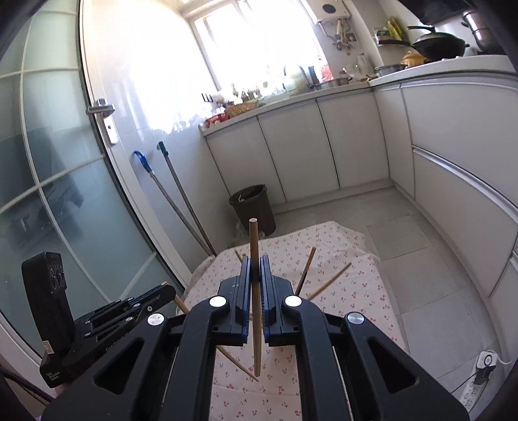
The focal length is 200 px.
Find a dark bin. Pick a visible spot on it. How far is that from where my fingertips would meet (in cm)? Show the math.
Where the fingertips would meet: at (257, 269), depth ≈ 12.9 cm
Dark bin: at (251, 202), depth ≈ 117.5 cm
Forward = object depth − fingertip depth = 117.5 − 12.9 = 104.6 cm
Right of the fingertips ≈ -2.9 cm
Down from the fingertips ≈ -10.6 cm
Straight-line distance = √(forward² + right² + down²) = √(104.6² + (-2.9)² + (-10.6)²) = 105.2 cm
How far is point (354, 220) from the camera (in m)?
1.103
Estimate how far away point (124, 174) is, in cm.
53.0
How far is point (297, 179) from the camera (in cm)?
134.6
